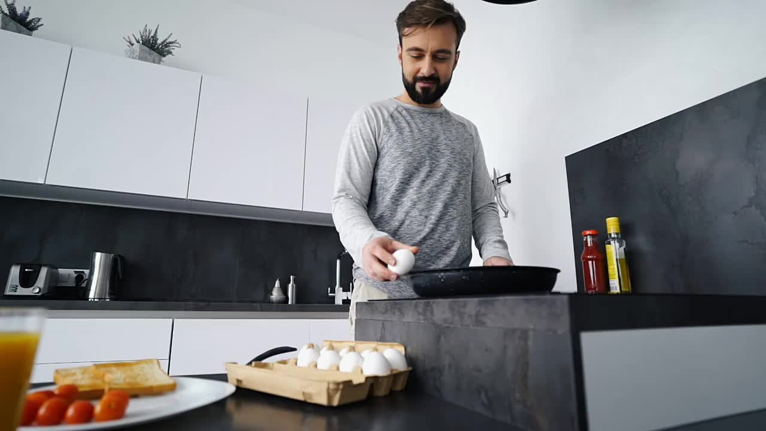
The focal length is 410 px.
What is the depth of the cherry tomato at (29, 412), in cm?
37.8
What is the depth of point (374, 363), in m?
0.578
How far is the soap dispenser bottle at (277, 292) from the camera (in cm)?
243.0
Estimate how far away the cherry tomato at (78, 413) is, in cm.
37.7
